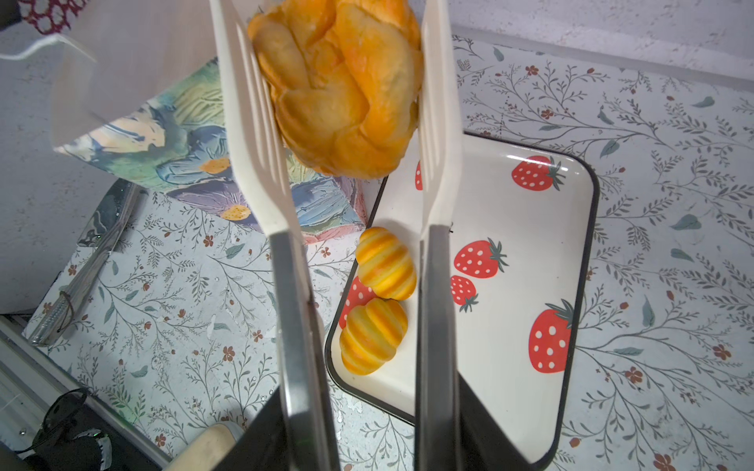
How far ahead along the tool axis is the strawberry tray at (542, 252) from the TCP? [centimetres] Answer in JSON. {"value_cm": 21.9}
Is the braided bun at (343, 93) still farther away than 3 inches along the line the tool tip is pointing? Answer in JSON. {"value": false}
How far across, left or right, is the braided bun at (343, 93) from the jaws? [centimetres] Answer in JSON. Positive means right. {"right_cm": -1.0}
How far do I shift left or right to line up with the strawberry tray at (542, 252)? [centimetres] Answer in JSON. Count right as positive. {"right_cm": 21.4}
